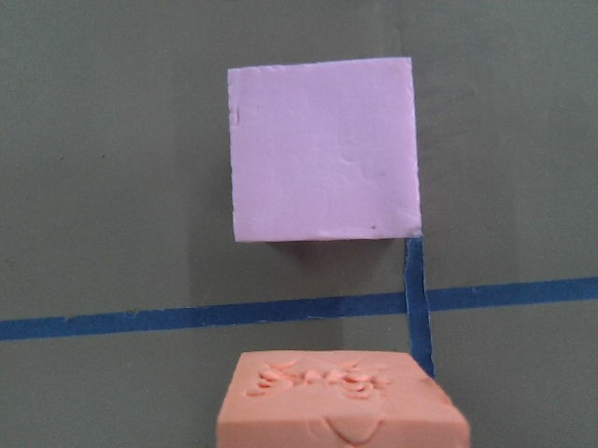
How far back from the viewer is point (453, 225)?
0.635 feet

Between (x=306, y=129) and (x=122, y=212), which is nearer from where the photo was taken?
(x=306, y=129)

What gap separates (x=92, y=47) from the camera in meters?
0.208

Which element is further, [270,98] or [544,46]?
[544,46]

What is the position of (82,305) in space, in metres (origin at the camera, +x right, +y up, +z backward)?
(-0.101, -0.037, -0.203)

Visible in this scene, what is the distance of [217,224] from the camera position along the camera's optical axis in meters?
0.201

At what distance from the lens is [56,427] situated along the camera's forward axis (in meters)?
0.201

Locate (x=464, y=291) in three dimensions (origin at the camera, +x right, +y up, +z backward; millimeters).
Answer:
(73, -29, -192)

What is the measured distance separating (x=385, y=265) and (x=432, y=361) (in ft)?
0.153

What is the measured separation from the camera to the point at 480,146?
194 millimetres

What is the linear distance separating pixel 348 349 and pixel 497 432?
2.88 inches

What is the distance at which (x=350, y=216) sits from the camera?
13.8cm

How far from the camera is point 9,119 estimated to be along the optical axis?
0.686 ft

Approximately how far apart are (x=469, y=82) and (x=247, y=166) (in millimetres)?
118

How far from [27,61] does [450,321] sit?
0.768 ft

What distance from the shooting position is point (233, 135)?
0.465 feet

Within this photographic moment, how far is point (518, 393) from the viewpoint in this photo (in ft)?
0.618

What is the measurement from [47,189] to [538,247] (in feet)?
0.746

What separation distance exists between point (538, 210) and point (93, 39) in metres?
0.221

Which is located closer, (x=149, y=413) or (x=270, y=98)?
(x=270, y=98)

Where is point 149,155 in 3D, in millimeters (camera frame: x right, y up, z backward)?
(-71, 33, -204)
